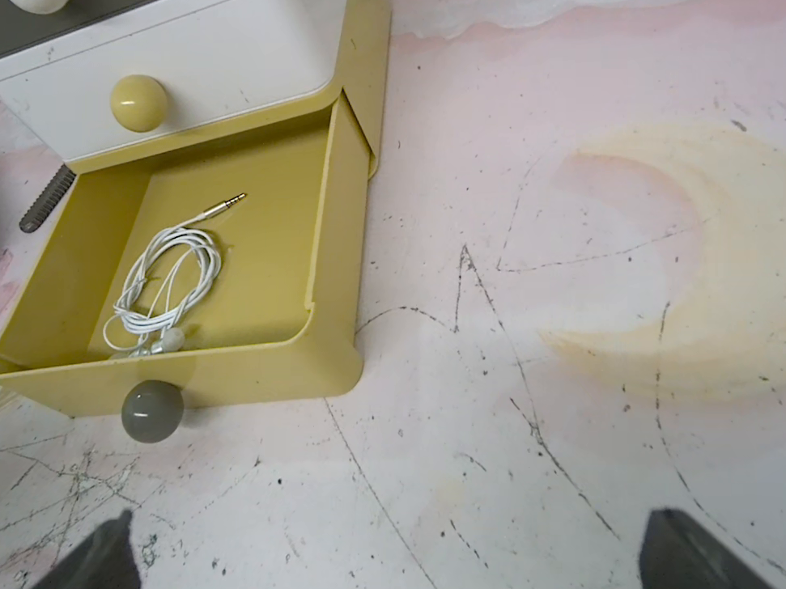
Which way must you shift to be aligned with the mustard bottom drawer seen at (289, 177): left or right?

left

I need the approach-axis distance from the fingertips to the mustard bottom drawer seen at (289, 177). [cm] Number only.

29.1

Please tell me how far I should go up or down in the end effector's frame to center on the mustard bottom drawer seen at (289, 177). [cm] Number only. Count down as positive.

4.9

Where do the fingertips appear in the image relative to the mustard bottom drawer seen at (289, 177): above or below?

below

